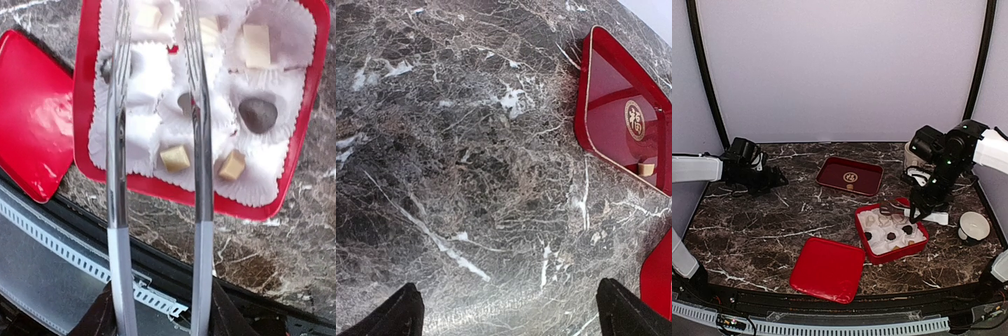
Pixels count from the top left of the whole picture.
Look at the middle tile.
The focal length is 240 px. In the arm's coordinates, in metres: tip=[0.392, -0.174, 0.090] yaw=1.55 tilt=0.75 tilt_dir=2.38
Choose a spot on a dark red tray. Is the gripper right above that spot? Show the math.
Dark red tray: at (623, 85)
Spot straight below the gripper: (453, 258)
Offset right in the picture ≈ 0.224 m
Offset up in the picture ≈ 0.184 m
Picture right, in the arm's axes = (cos(yaw), sin(yaw)) = (cos(1.55), sin(1.55)) = (0.021, 1.000)
Picture up, in the arm's axes = (-sin(yaw), cos(yaw)) = (-1.000, 0.021)
Move = offset right × picture right + offset up × picture up = 0.224 × (0.021, 1.000) + 0.184 × (-1.000, 0.021) = (-0.179, 0.228) m
New position = tip + move = (0.392, -0.174) + (-0.179, 0.228) = (0.213, 0.054) m
Length of the move = √((-0.179)² + 0.228²) = 0.290 m
Lined up (within 0.02 m)? 0.290 ≥ 0.02, so no
